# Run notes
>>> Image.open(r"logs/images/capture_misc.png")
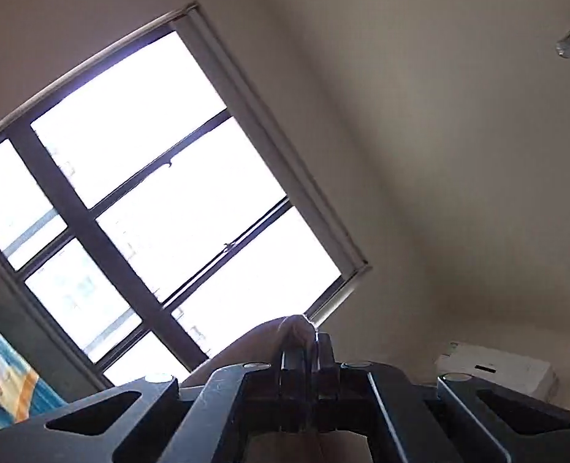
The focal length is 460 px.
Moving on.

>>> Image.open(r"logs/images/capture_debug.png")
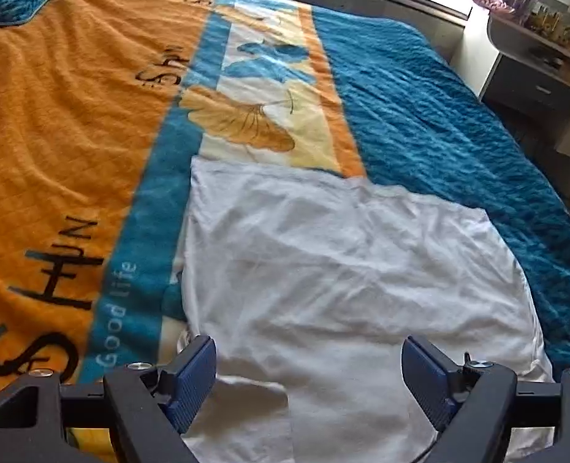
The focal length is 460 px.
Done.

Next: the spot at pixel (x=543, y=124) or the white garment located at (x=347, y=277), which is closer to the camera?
white garment located at (x=347, y=277)

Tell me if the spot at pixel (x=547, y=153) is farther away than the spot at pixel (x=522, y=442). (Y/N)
Y

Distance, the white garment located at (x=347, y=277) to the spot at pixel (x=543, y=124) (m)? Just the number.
2.2

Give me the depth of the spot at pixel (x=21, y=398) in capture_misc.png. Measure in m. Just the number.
1.2

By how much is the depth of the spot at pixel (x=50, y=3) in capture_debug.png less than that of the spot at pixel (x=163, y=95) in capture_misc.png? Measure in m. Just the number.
1.4

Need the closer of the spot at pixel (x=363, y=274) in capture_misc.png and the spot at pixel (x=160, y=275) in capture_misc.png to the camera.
spot at pixel (x=160, y=275) in capture_misc.png

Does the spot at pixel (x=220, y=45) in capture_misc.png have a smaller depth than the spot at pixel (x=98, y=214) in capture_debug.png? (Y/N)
N

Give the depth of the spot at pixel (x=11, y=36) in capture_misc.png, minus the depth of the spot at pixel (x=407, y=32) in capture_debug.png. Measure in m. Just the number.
0.5

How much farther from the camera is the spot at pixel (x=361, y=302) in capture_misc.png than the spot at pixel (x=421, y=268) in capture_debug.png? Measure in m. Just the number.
2.4

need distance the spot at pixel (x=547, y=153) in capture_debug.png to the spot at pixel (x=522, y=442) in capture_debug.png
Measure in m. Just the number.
2.5

